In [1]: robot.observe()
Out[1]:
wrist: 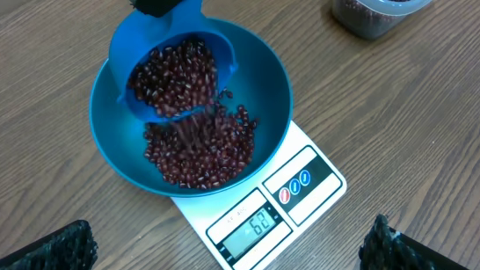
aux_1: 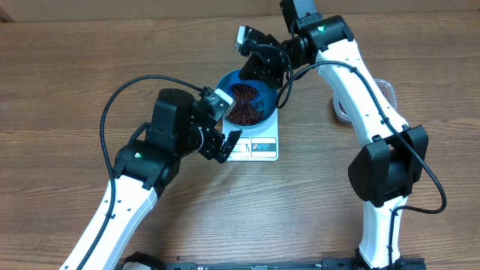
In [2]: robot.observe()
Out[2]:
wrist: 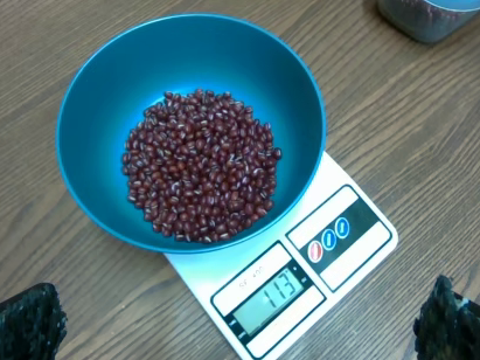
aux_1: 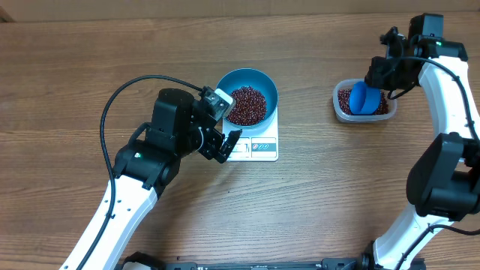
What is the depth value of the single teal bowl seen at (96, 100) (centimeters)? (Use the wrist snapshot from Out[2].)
26.3 cm.

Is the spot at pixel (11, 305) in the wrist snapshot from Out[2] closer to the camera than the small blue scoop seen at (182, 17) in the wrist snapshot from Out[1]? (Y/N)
Y.

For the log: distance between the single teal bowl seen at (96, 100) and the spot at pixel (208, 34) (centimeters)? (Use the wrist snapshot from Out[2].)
9.3 cm.

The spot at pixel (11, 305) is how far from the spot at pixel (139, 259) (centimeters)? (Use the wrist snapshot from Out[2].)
23.1 cm.

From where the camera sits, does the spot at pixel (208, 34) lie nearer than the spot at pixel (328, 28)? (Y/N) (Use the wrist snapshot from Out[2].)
Y.

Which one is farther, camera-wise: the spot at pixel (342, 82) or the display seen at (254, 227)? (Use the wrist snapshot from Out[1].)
The spot at pixel (342, 82).

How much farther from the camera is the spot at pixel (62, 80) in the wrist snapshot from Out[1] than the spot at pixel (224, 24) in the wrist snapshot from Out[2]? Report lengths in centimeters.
8.8 cm.

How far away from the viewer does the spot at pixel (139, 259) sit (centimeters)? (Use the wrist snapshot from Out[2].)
30.5 cm.

